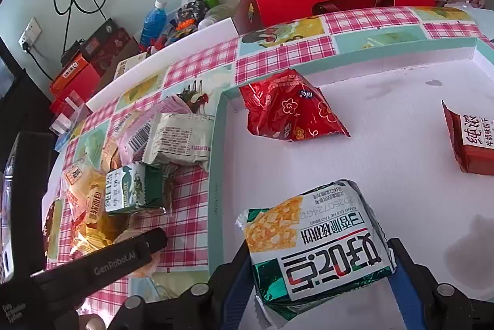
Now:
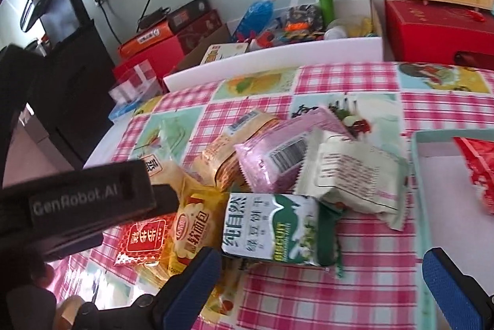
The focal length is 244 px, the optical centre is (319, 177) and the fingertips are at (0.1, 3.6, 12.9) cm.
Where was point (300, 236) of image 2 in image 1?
[132, 188]
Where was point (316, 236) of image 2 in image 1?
[142, 186]
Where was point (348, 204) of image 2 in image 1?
[175, 162]
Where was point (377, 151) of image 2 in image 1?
[194, 116]
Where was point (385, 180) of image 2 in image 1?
[197, 137]
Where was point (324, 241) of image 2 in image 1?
[149, 189]
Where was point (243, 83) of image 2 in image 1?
[133, 92]
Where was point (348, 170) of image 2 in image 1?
[170, 137]
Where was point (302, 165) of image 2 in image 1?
[147, 142]
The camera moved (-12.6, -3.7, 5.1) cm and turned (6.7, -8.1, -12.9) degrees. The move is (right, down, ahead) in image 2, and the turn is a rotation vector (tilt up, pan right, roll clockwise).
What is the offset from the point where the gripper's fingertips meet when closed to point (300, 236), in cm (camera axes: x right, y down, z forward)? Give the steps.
Same point in image 1: (132, 188)
Lens distortion: too large to triangulate
Depth by eye ≈ 13.3 cm
Right of the camera = (x - centre x) × depth / focal length = (300 - 319) × 13.3 / 244 = -1.0 cm
Down from the camera = (y - centre y) × depth / focal length = (236 - 177) × 13.3 / 244 = 3.2 cm
Offset = (right, down, depth) - fingertips = (-1.0, 3.2, 13.3) - (0.1, 3.6, 12.9) = (-1.1, -0.4, 0.4) cm
Between the fingers? yes
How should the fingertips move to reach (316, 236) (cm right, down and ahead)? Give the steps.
Same point in image 1: (142, 186)
Lens distortion: too large to triangulate
Depth by eye ≈ 13.6 cm
Right of the camera = (x - centre x) × depth / focal length = (316 - 319) × 13.6 / 244 = -0.2 cm
Down from the camera = (y - centre y) × depth / focal length = (236 - 177) × 13.6 / 244 = 3.3 cm
Offset = (right, down, depth) - fingertips = (-0.2, 3.3, 13.6) - (0.1, 3.6, 12.9) = (-0.3, -0.3, 0.7) cm
Between the fingers? maybe
